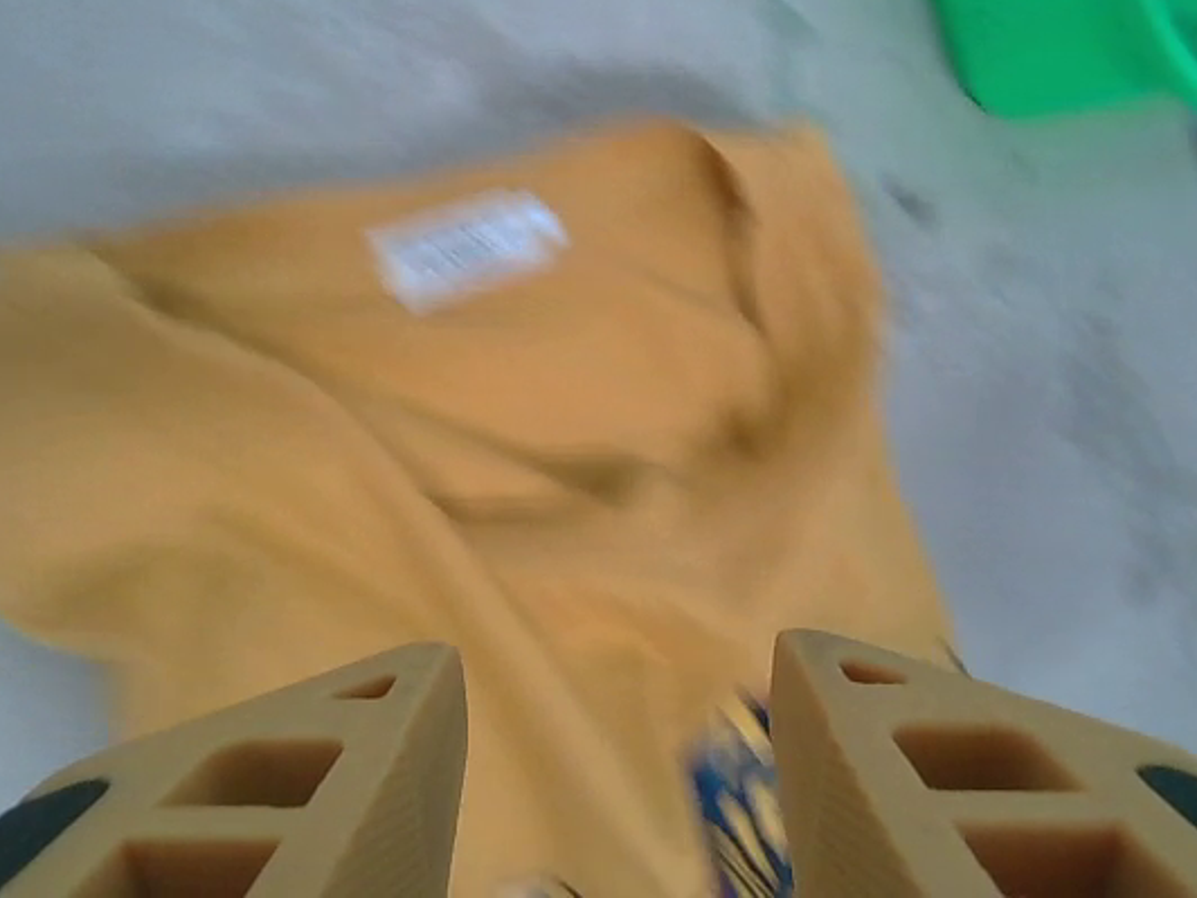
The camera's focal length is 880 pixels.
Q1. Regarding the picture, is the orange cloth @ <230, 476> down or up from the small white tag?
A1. down

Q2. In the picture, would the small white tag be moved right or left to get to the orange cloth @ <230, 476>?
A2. left

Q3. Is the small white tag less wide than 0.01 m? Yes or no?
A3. no

